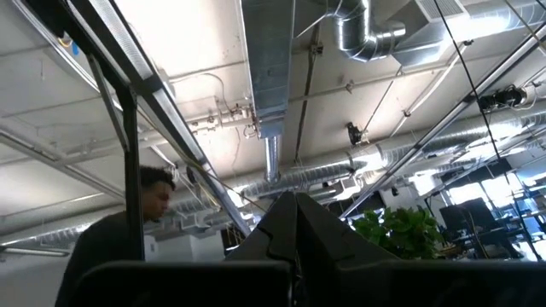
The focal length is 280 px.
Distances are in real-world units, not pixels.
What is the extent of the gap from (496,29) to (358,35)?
1.17 metres

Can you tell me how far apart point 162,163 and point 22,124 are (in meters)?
1.42

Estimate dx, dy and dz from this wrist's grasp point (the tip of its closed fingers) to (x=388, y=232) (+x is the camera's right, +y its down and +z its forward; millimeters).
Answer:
(263, 160, 531)

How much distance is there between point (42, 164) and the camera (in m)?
2.92

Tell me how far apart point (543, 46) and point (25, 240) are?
6073 mm

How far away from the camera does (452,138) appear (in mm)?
4010

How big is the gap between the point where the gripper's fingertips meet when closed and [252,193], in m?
4.20

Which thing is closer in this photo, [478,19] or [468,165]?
[478,19]

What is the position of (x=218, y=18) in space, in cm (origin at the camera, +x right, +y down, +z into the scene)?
(-38.4, -102.3, 206.9)

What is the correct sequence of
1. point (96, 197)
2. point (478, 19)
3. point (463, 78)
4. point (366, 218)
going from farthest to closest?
point (96, 197), point (463, 78), point (478, 19), point (366, 218)

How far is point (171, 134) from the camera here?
77.26 inches

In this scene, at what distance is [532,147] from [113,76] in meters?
6.45

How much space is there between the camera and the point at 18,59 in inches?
78.25

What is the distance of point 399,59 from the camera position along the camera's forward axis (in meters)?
2.32

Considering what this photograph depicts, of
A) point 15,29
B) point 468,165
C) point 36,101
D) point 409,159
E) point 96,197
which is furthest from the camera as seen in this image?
point 468,165

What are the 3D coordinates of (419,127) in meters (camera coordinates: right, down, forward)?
(2.287, -0.425, 4.247)

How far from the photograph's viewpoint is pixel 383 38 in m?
2.16

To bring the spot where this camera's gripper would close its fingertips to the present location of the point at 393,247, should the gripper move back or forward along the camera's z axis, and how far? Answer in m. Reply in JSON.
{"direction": "forward", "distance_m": 0.515}

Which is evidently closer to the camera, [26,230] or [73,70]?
[73,70]

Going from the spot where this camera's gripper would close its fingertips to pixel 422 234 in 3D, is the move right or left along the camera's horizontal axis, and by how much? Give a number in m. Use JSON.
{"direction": "right", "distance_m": 0.343}

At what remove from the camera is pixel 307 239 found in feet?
0.28

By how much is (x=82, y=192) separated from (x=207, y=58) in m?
2.58

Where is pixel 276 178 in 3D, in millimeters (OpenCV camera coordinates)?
(97, 349, 4148)

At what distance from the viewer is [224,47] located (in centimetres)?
231.1

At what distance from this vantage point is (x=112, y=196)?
3.76 m

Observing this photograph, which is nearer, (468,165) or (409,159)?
(409,159)

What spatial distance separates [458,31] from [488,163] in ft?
12.94
